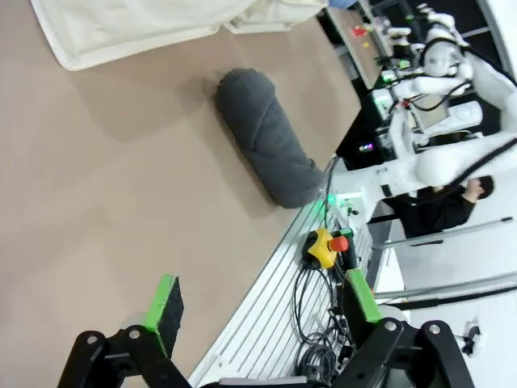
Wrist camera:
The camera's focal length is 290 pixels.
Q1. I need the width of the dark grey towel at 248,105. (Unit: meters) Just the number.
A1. 0.074

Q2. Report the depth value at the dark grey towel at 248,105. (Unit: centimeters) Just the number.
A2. 35.3

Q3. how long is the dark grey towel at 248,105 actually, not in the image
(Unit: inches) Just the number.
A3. 8.2

